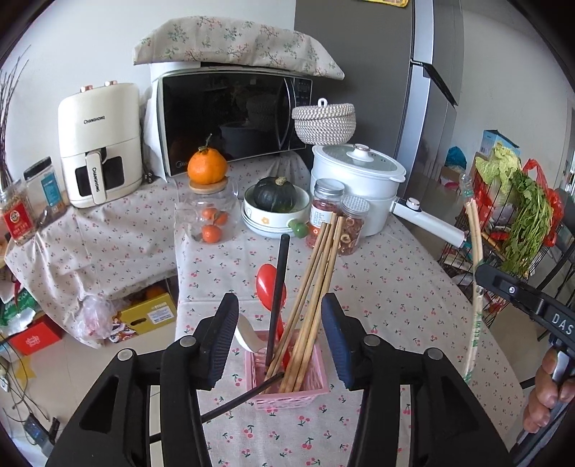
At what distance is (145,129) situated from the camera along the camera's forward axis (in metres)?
0.442

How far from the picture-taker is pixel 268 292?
200 millimetres

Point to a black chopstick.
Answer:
(279, 287)

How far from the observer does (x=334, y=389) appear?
253 millimetres

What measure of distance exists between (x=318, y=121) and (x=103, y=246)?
0.623 m

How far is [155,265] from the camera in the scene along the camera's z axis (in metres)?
0.556

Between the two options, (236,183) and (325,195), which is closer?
(325,195)

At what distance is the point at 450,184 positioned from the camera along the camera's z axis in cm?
202.4

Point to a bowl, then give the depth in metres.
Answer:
[271,220], 0.458 metres

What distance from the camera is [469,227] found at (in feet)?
1.499

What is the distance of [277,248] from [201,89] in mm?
407

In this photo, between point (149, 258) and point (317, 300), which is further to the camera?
point (149, 258)

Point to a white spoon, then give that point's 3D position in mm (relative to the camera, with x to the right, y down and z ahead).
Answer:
(248, 334), at (-31, 88, 197)

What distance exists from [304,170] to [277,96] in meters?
0.308

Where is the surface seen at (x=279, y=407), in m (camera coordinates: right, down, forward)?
(-0.002, 0.205, 0.219)

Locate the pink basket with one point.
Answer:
(309, 386)

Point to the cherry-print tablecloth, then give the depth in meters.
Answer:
[395, 295], 0.394 meters

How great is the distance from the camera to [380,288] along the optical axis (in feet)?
1.338

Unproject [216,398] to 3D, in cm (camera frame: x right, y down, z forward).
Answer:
(-8.6, 20.8, 23.2)

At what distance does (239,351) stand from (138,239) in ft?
1.367

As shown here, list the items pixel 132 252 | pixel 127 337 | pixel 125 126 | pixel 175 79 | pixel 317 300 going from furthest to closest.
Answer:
pixel 127 337 → pixel 132 252 → pixel 125 126 → pixel 175 79 → pixel 317 300

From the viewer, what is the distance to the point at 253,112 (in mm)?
518
